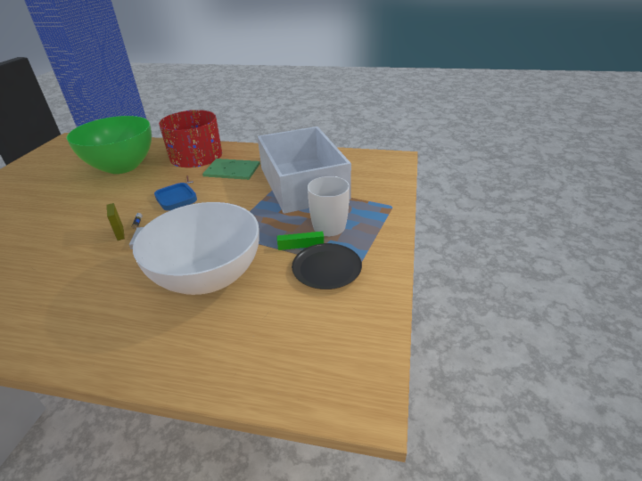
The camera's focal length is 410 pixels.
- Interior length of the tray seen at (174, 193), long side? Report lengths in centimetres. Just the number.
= 8.6
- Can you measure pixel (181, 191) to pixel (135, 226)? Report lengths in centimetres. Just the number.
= 17.2
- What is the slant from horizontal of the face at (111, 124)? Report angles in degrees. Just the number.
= 83
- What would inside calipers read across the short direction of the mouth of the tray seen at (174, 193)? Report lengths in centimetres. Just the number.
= 7.5
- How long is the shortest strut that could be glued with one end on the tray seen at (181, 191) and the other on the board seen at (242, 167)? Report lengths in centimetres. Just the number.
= 7.0
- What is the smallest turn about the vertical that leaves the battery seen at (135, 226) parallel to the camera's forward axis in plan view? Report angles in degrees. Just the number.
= 7
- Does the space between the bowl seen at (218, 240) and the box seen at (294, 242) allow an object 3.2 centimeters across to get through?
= Yes
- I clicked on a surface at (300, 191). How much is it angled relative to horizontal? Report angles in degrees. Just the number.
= 90
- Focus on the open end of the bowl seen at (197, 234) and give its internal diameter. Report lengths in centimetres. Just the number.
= 22.1
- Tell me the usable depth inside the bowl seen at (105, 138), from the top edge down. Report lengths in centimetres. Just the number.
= 11.2
